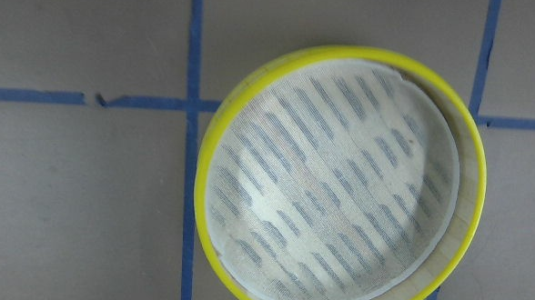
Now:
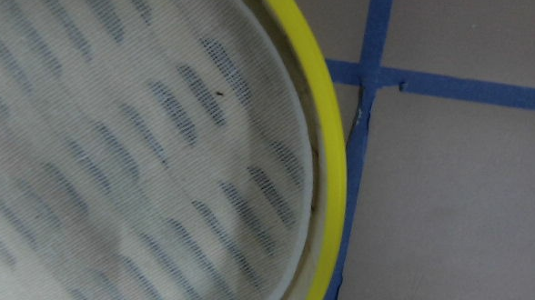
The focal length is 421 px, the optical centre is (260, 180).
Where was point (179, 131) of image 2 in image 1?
[390, 161]
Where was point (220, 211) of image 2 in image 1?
[407, 198]
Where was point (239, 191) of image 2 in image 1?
[416, 188]
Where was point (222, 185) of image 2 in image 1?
[408, 185]
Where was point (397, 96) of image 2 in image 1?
[486, 129]
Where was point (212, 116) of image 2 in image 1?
[406, 152]
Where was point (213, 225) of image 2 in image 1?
[403, 206]
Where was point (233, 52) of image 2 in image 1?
[419, 121]
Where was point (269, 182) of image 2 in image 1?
[432, 182]
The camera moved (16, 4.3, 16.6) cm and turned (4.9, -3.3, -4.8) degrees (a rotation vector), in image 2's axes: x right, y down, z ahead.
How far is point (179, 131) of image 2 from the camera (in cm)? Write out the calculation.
Same point in image 1: (390, 161)
Lens distortion: small
With the camera's turn undone = (390, 161) rotated by (-4.9, 3.3, 4.8) degrees = (417, 209)
Disparity in x = 417 − 179 = 238 px
Pixels from centre = 417 − 260 = 157 px
Depth = (focal length × move right − pixels from centre × move ahead) / disparity = (421 × 16 − 157 × 16.6) / 238 = (6736 − 2606.2) / 238 = 4129.8 / 238 = 17.4 cm
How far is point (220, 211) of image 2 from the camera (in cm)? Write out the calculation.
Same point in image 1: (407, 198)
Lens distortion: small
With the camera's turn undone = (407, 198) rotated by (-4.9, 3.3, 4.8) degrees = (433, 249)
Disparity in x = 433 − 220 = 213 px
Pixels from centre = 433 − 260 = 173 px
Depth = (focal length × move right − pixels from centre × move ahead) / disparity = (421 × 16 − 173 × 16.6) / 213 = (6736 − 2871.8) / 213 = 3864.2 / 213 = 18.1 cm
